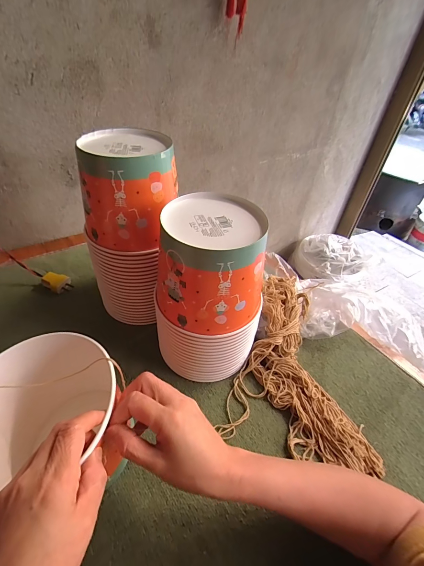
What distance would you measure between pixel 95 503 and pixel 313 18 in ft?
3.698

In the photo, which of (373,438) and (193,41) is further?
(193,41)

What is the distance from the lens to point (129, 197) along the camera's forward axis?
0.373m

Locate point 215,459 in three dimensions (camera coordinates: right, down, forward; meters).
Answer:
(0.003, 0.164, 0.261)

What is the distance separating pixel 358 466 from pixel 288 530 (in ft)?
0.409

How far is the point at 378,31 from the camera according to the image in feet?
3.063

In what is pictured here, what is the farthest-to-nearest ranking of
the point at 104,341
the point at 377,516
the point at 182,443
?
the point at 104,341 → the point at 377,516 → the point at 182,443

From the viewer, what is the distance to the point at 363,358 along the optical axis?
0.505m

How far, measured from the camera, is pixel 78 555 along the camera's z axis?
191 mm

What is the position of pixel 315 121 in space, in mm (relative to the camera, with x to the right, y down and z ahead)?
(371, -579, 1011)

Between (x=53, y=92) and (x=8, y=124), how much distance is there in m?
0.105

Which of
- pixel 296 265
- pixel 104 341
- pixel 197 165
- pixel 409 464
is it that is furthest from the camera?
pixel 296 265

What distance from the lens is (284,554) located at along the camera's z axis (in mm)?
311

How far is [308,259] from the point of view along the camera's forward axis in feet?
4.116

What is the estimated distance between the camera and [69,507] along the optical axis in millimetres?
193

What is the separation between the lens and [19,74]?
0.507m

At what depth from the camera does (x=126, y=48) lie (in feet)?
1.884

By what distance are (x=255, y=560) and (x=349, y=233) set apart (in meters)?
1.544

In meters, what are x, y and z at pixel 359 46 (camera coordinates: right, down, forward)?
(0.487, -0.780, 0.928)

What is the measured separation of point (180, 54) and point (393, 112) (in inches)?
41.32

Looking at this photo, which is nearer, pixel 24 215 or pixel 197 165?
pixel 24 215

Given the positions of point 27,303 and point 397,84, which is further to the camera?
point 397,84

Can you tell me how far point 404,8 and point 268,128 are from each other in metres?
0.644
